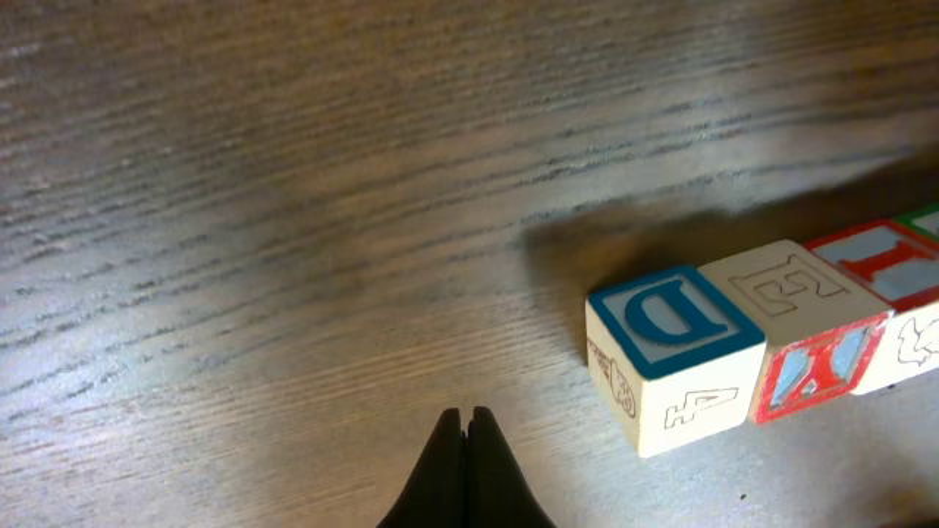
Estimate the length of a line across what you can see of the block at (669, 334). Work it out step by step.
Physical size ≈ 4.1 cm
Endpoints: (650, 276), (704, 436)
Size in pixels = √((704 - 650)² + (436 - 276)²) = 169 px
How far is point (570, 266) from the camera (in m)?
0.115
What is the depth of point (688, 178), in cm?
10.9
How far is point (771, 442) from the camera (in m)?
0.198
